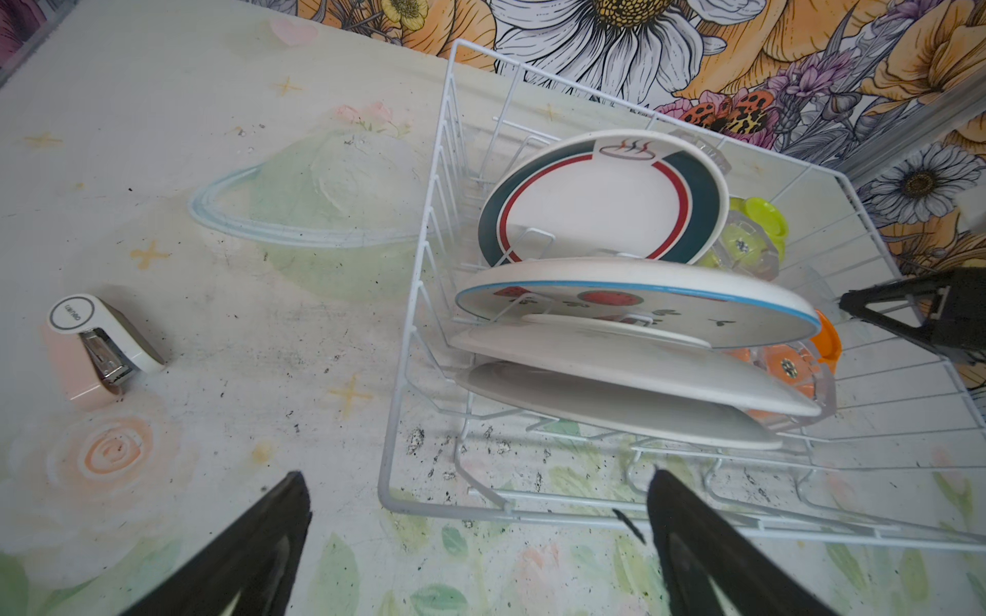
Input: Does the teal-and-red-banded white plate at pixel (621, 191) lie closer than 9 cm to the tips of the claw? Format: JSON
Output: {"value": false}
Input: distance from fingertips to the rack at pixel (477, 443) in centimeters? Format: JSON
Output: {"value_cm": 18.7}
